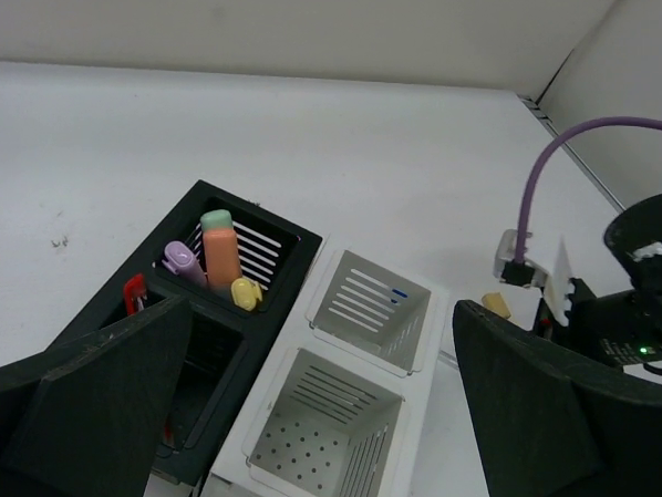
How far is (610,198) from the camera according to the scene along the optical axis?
793 mm

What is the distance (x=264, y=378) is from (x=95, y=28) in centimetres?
52.3

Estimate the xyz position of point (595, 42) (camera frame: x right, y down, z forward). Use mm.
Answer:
(512, -399, 832)

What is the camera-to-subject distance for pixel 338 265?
0.318 metres

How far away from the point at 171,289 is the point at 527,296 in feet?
1.454

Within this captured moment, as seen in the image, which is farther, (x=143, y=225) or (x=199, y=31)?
(x=199, y=31)

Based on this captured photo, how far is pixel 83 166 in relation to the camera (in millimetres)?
470

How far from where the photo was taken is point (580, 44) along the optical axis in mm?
859

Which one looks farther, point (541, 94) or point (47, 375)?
point (541, 94)

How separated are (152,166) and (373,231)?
0.887ft

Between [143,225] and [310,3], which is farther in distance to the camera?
[310,3]

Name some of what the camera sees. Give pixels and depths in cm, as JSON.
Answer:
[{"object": "red pen", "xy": [133, 292], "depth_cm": 25.0}, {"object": "black box", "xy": [107, 307], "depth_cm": 25.2}, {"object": "white box", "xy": [313, 335], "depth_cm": 27.8}]

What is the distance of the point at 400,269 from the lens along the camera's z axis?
0.335 metres

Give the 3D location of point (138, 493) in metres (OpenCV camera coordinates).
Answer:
(-0.050, 0.064, 0.111)

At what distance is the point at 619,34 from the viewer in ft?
2.600

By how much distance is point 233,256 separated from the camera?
1.023 ft

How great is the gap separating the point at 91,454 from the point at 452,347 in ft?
1.371

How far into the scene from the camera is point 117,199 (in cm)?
45.7
